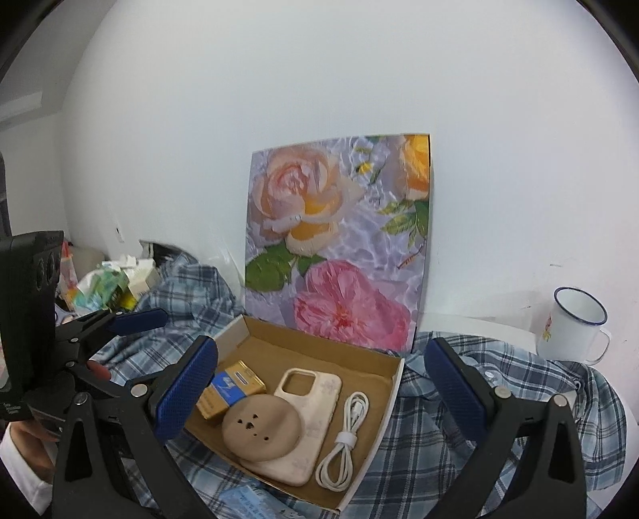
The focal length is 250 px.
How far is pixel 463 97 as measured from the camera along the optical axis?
263mm

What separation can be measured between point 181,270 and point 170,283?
0.125 feet

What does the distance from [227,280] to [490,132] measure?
1.899ft

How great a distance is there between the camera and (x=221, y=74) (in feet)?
1.297

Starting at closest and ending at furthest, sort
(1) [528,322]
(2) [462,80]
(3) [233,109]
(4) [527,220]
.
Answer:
(2) [462,80] → (4) [527,220] → (1) [528,322] → (3) [233,109]

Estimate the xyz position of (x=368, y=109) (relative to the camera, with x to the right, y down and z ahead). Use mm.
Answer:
(76, -235, 329)

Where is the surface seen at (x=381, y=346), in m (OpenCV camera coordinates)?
(0.087, 0.120, 0.321)

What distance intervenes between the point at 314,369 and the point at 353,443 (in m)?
0.121

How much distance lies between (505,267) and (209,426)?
482mm

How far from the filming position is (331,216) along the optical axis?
343 mm

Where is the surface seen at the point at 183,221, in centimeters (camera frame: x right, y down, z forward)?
(-36.1, -10.5, 58.1)

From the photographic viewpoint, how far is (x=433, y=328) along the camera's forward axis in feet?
1.199

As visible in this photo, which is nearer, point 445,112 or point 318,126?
point 445,112

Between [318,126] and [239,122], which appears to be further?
[239,122]

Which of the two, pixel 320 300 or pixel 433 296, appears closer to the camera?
pixel 320 300

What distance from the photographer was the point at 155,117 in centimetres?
51.2

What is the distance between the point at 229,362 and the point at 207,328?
0.075m

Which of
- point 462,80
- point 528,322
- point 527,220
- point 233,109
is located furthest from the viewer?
point 233,109

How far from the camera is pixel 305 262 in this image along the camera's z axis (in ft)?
1.210

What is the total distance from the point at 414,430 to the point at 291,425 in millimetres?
128

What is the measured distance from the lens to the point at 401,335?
30.7 centimetres

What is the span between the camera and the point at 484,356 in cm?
23.3

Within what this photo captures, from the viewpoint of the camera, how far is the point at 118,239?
0.839m
